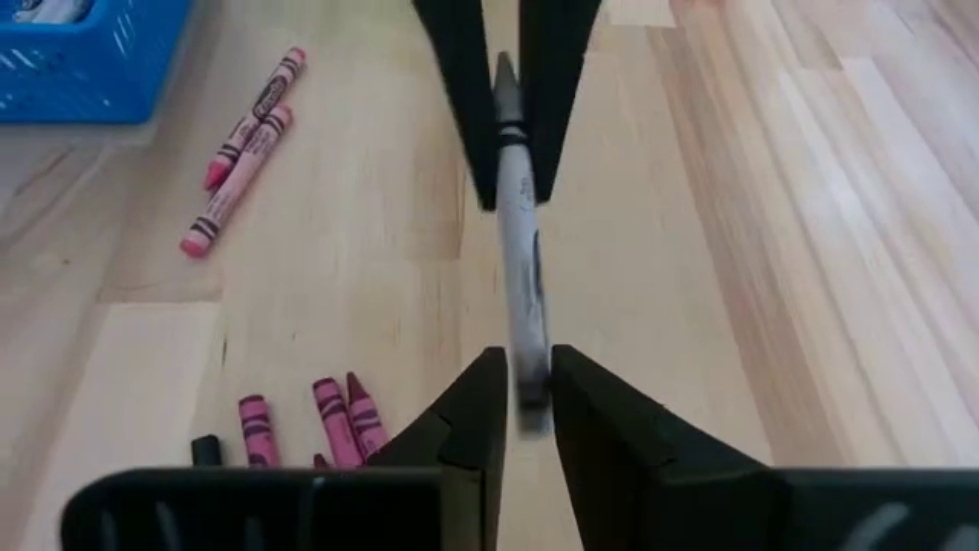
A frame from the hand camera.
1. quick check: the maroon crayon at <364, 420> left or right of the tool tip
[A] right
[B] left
B
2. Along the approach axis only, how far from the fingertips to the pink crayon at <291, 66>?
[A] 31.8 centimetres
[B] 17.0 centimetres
B
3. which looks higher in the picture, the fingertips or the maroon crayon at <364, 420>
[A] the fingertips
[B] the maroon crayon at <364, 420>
A
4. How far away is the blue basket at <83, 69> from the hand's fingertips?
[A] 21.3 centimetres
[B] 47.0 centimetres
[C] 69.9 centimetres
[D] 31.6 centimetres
A
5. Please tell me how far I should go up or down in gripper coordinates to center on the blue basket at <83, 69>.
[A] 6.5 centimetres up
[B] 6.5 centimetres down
A
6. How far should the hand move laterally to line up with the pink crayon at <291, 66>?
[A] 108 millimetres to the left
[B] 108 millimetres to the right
A
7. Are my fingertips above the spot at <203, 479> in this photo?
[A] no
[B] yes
B
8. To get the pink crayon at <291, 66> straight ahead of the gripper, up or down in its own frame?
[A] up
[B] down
A
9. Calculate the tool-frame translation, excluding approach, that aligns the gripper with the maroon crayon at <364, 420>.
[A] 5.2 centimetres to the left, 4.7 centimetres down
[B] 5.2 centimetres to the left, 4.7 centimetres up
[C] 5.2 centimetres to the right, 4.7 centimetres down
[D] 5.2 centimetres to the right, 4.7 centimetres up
A
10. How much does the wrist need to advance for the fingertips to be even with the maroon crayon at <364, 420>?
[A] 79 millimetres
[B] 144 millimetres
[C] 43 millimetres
C
